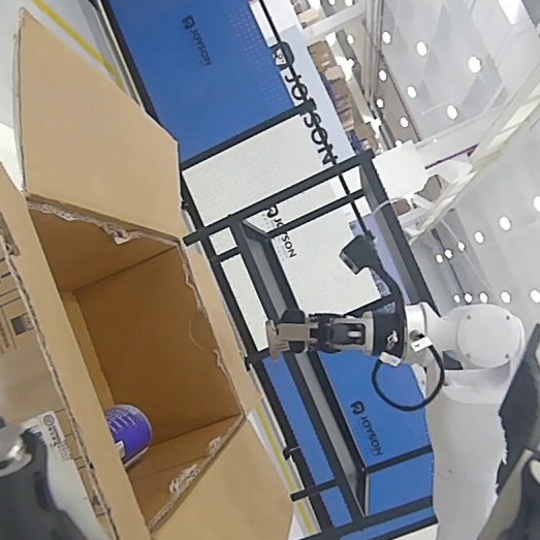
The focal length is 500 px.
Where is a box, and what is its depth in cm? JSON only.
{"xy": [97, 197], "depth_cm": 40.2}
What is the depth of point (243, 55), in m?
3.337
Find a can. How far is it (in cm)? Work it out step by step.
Position in the image: (129, 424)
Edges: (122, 405), (140, 455)
Span in pixels = √((140 - 122)² + (455 - 405)²) = 53 px
True span ≈ 5.6 cm
Distance from the camera = focal length × true span / span in pixels = 500 × 5.6 / 53 = 52.8 cm
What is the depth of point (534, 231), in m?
5.880
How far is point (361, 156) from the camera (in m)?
1.104
